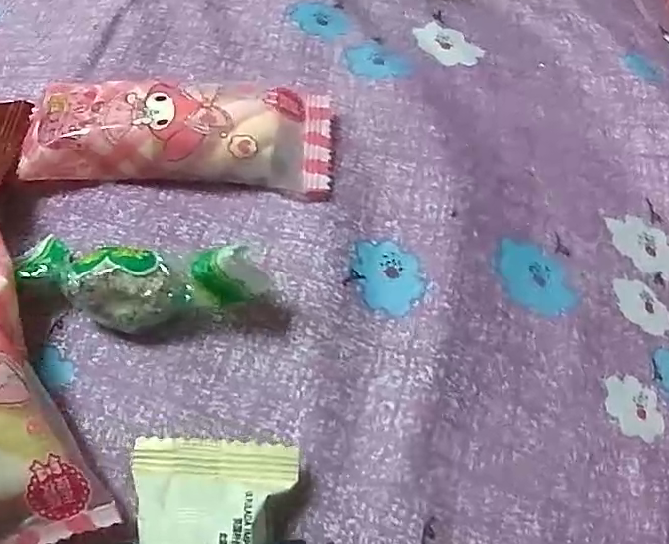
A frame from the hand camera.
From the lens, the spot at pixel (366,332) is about 0.153 meters away.
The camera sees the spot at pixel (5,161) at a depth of 0.160 meters.
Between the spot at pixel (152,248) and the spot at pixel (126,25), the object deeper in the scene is the spot at pixel (126,25).
